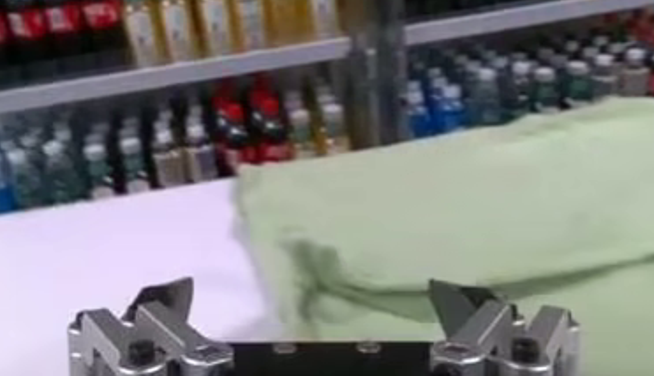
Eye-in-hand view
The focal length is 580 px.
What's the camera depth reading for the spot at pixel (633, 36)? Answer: 1.424m.
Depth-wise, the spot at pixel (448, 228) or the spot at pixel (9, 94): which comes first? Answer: The spot at pixel (448, 228).
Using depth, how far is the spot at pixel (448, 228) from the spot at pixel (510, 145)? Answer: 0.135m.
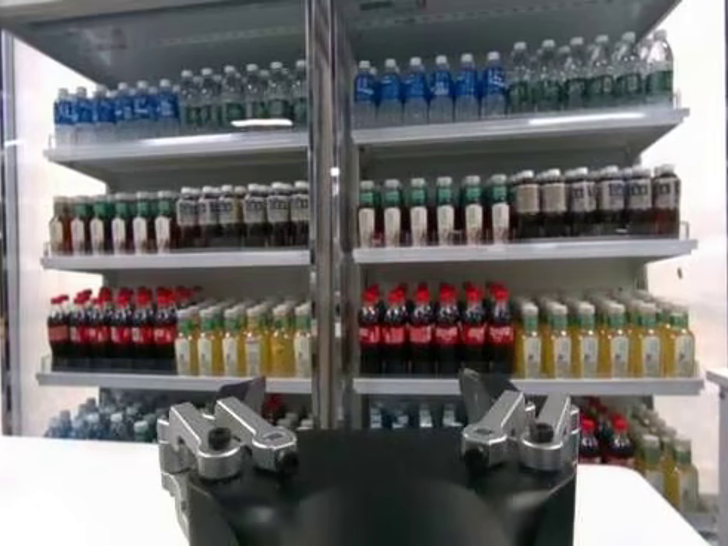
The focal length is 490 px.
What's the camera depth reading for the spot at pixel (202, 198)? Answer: 1.431m.
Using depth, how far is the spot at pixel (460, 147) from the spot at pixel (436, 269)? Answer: 0.386m.
